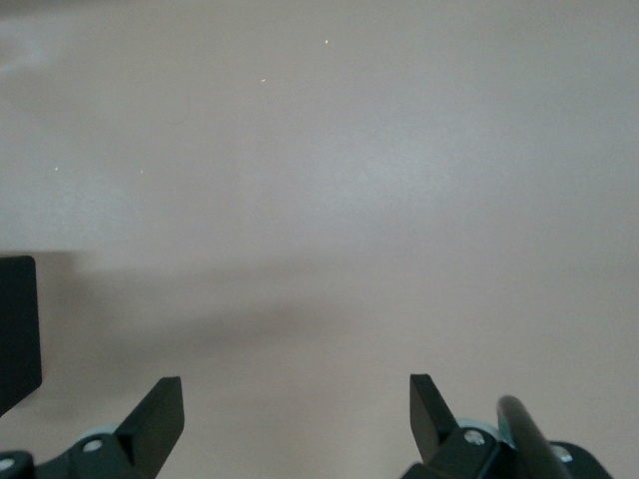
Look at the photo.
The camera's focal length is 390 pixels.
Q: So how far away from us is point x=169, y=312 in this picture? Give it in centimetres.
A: Looks like 63.3 centimetres.
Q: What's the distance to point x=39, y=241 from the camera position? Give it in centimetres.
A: Roughly 62.8 centimetres from the viewpoint.
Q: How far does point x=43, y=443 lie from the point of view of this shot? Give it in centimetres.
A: It's 65.6 centimetres away.
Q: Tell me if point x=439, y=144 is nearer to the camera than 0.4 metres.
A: no
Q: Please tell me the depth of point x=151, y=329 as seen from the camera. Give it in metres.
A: I'd say 0.636 metres.
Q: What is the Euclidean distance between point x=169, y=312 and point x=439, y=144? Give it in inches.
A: I'd say 20.2 inches.
